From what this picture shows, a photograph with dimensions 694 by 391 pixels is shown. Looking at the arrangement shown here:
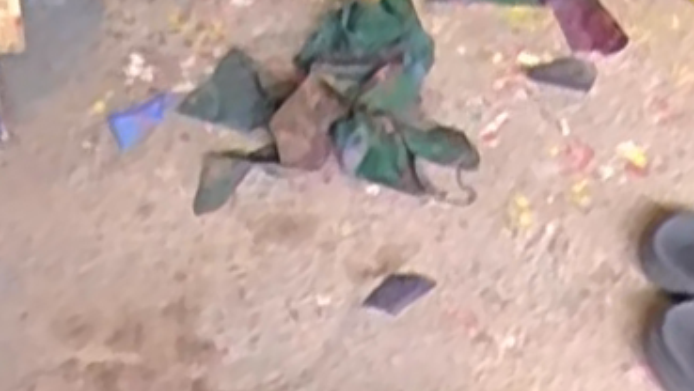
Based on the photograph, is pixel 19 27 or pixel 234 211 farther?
pixel 19 27

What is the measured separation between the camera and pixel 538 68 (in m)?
1.124

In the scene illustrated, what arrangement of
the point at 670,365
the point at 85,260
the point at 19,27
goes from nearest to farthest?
the point at 670,365
the point at 85,260
the point at 19,27

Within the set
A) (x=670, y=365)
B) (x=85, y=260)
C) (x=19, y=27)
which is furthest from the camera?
(x=19, y=27)

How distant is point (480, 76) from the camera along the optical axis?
1.109 m

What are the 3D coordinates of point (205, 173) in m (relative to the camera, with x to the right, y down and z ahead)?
(-0.123, -0.019, 1.002)

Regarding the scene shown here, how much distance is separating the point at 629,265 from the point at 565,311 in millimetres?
74

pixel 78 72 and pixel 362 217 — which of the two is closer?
pixel 362 217

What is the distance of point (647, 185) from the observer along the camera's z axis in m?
1.003

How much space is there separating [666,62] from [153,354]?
58.9 cm

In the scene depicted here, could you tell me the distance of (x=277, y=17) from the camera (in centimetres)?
116.6

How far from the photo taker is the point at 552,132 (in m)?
1.055

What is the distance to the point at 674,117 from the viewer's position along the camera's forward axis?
1070 millimetres

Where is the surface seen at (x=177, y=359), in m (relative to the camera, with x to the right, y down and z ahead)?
(-0.128, 0.124, 0.870)

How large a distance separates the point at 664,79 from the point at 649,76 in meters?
0.015

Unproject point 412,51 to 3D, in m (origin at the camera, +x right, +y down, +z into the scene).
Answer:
(0.063, -0.138, 1.084)

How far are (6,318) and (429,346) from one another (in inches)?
12.77

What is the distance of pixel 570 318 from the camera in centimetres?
89.8

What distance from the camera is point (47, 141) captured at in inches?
40.80

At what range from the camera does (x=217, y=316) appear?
902 millimetres

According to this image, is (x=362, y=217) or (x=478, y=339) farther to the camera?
(x=362, y=217)

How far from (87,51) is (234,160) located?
0.233 meters

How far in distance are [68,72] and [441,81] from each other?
36.2cm
